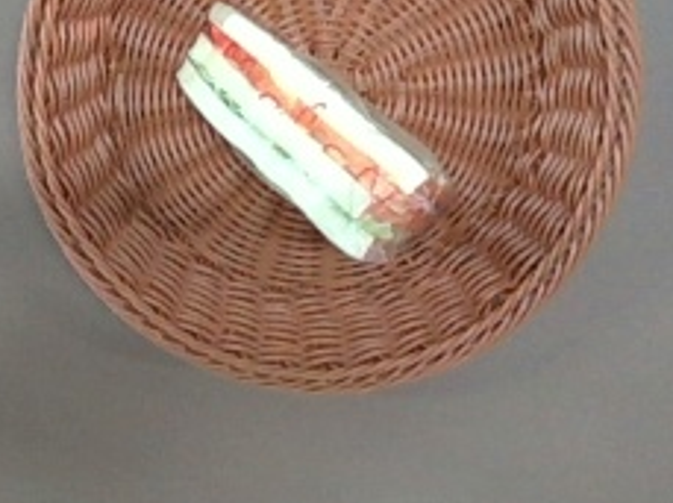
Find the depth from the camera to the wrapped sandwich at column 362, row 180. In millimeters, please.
491
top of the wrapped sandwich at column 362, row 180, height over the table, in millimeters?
116
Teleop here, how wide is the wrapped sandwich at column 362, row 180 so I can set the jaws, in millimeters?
56
